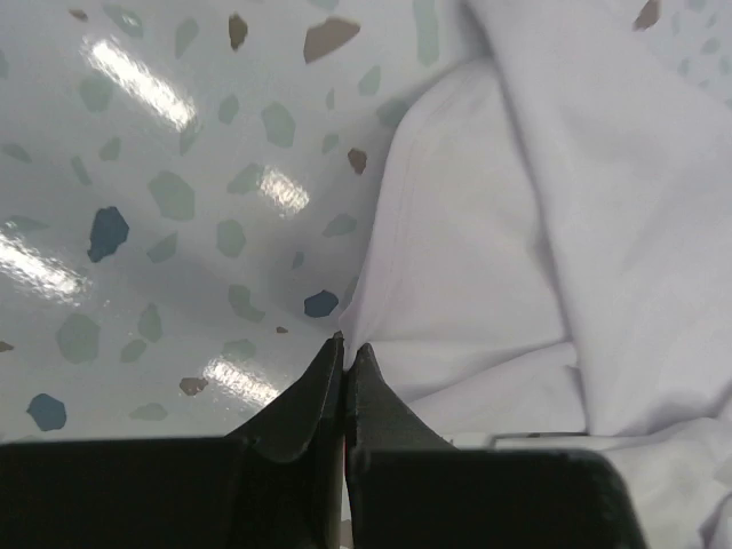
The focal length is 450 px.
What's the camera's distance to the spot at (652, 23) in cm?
23.5 cm, roughly.

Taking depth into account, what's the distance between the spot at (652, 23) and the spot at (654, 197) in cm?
They're about 10.1 cm apart.

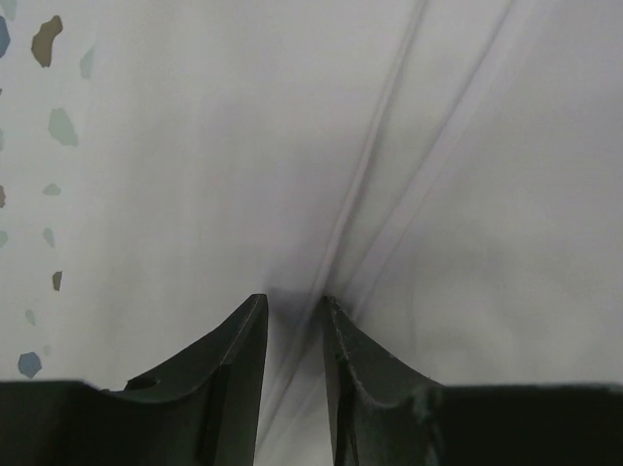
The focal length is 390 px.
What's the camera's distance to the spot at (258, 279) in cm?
15.7 cm, roughly.

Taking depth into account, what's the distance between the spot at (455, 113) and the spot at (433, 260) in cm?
They're about 5.1 cm apart.

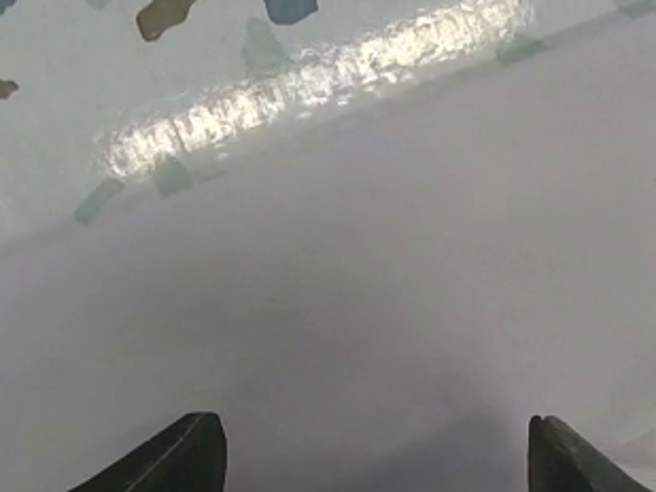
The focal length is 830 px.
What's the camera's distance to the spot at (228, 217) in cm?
16.3 cm, roughly.

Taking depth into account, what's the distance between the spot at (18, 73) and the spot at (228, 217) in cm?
They're about 4.5 cm apart.

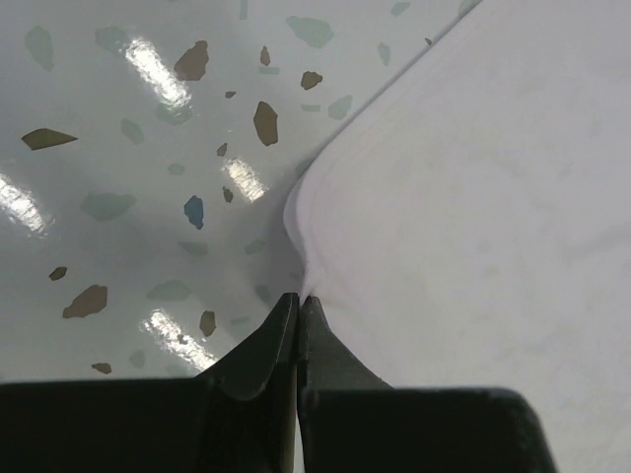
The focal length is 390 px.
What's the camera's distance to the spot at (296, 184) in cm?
20.3 cm, roughly.

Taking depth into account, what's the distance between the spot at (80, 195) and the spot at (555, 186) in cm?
They're about 30.8 cm apart.

